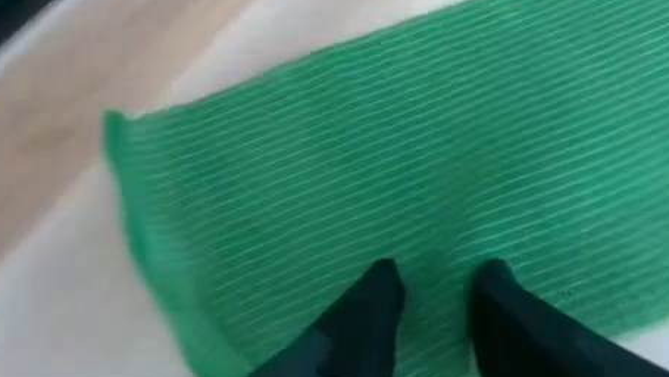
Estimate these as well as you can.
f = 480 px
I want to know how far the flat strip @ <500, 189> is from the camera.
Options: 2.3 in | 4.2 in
4.2 in
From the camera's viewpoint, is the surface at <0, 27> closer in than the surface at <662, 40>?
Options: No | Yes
No
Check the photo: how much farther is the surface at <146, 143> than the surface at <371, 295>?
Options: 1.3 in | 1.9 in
1.3 in
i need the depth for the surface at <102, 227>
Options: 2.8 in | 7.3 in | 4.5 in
4.5 in
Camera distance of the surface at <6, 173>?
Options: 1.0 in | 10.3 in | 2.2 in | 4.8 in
4.8 in
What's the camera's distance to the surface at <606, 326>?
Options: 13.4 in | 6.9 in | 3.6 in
3.6 in
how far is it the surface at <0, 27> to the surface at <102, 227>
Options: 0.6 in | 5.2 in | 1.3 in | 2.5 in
2.5 in
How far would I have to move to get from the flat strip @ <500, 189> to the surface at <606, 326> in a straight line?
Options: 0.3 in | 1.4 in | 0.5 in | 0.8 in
1.4 in
